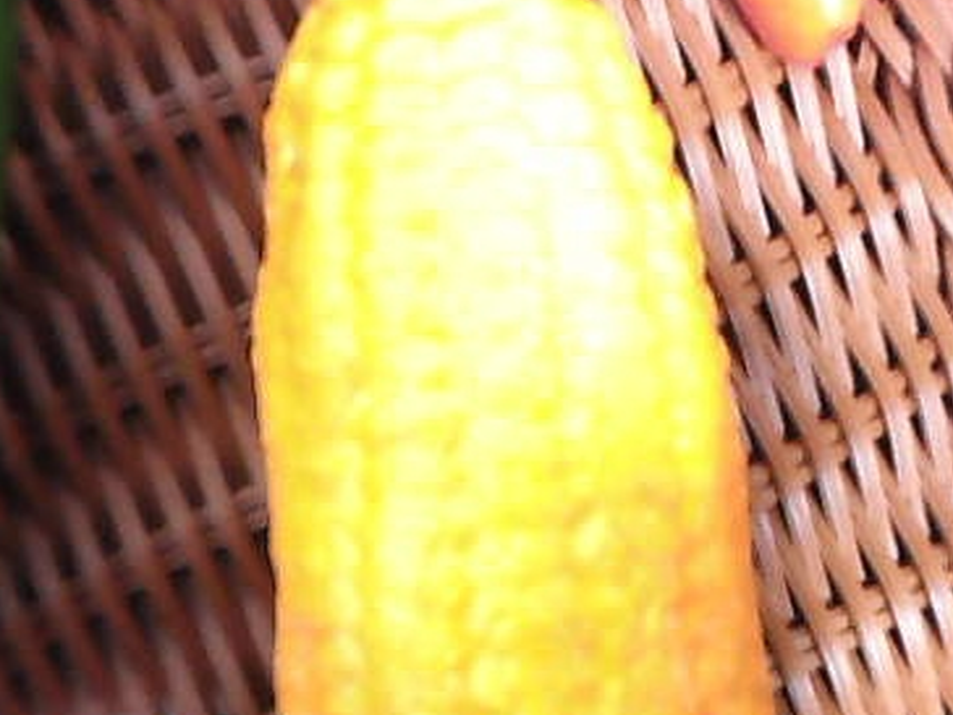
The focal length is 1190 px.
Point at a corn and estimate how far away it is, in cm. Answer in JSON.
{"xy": [506, 567], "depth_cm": 8.5}
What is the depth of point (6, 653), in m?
0.143
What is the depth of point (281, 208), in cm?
9.5
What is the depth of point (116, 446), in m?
0.144
